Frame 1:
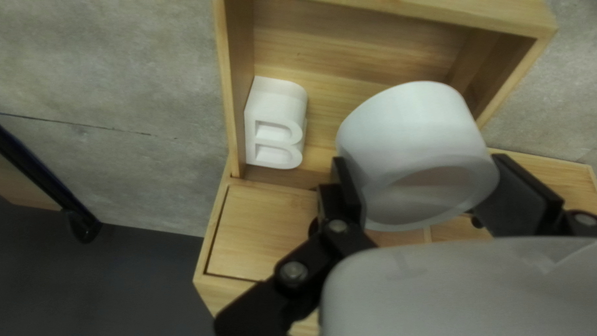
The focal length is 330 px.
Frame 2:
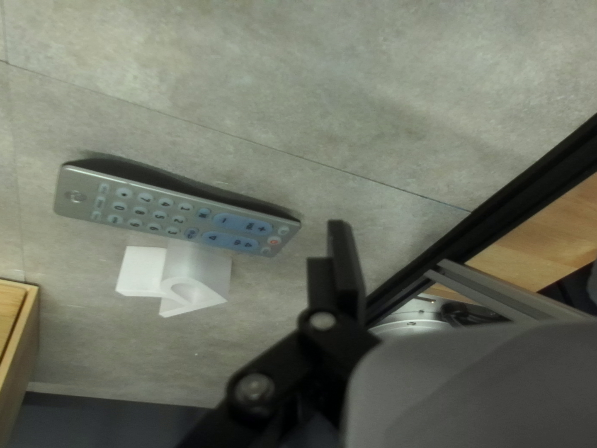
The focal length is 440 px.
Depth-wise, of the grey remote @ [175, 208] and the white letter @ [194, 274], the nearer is the grey remote.
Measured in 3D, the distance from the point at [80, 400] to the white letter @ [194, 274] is 63.3 centimeters.
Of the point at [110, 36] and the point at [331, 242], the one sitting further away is the point at [110, 36].
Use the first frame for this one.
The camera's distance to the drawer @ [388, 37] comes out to 22.5 centimeters.
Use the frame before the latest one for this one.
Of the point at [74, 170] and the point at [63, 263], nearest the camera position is the point at [74, 170].
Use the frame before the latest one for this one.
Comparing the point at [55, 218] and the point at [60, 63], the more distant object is the point at [55, 218].
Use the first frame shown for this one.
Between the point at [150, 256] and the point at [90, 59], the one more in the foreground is the point at [90, 59].
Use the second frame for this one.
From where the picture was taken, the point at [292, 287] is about 42.1 centimeters away.
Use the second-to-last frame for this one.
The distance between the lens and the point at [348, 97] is 27.2 centimeters.
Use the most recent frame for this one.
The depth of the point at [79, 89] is 24.2 centimeters.
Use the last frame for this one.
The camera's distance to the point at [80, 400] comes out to 80.3 centimeters.
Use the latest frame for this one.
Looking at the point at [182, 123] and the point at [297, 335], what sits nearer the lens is the point at [297, 335].
